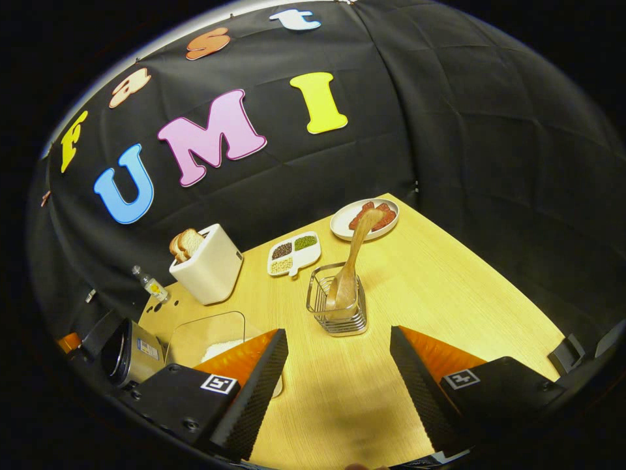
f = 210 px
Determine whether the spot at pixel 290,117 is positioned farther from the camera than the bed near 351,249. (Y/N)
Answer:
No bed in this image.
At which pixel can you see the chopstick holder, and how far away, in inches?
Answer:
338,307, 11.4 in
